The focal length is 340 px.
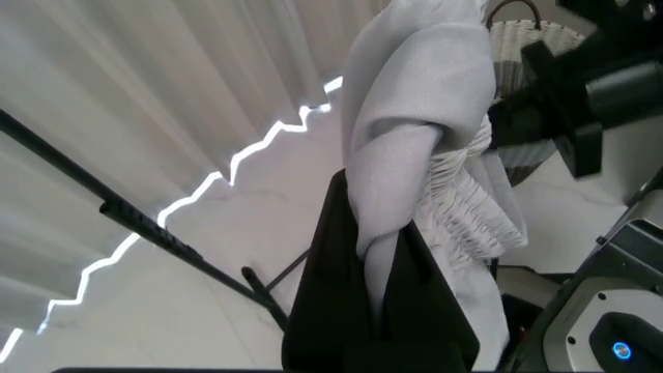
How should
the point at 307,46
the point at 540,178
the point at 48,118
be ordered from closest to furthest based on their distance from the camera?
the point at 48,118, the point at 540,178, the point at 307,46

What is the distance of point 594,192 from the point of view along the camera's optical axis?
3.709 ft

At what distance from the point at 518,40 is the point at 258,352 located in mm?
1286

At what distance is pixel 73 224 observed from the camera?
1256 mm

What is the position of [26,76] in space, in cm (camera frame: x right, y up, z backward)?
(-83.6, 30.9, -92.6)

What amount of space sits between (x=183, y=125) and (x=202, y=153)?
154mm

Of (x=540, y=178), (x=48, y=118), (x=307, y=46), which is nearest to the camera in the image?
(x=48, y=118)

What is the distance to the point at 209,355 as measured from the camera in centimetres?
113.4

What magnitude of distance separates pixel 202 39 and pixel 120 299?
1.046 meters

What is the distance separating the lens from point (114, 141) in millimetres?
1181

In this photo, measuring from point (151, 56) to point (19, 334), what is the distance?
121.0cm

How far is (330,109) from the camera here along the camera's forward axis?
1.619 meters

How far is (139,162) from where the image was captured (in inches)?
50.49

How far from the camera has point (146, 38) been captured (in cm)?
105.4

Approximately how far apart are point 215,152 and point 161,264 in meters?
0.514

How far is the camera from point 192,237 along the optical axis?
1405 millimetres

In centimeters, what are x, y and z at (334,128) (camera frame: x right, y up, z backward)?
(2.7, 26.8, -154.8)

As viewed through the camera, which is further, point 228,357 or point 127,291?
point 127,291

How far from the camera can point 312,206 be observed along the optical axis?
53.48 inches

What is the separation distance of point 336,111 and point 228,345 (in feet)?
3.555

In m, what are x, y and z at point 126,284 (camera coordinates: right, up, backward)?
(-0.815, -0.394, -1.355)

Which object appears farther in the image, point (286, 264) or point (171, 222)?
point (171, 222)
